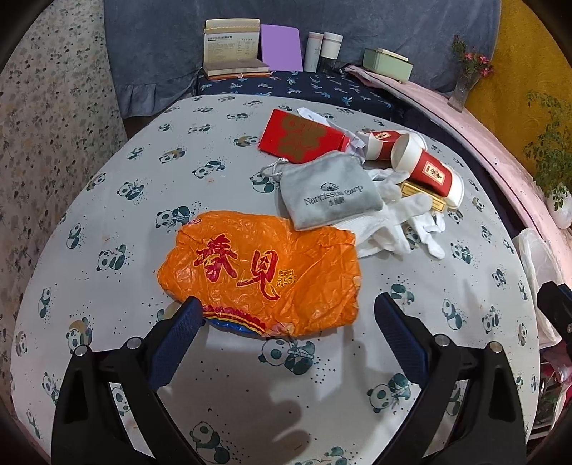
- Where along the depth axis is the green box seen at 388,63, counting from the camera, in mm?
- About 615mm.
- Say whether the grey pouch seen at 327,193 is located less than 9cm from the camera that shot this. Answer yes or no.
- No.
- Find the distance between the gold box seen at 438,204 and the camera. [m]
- About 0.187m.
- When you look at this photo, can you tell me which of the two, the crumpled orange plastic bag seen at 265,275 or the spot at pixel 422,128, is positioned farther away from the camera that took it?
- The spot at pixel 422,128.
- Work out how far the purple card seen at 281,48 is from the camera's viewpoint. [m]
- About 0.630m.
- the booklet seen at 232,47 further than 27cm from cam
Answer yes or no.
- Yes.
